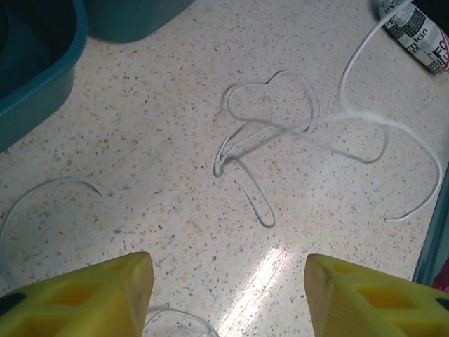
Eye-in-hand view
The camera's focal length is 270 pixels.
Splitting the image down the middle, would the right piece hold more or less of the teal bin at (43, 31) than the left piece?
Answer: less
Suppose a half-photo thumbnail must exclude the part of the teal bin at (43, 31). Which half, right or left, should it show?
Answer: right
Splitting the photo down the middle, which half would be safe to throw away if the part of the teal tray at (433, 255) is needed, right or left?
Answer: left
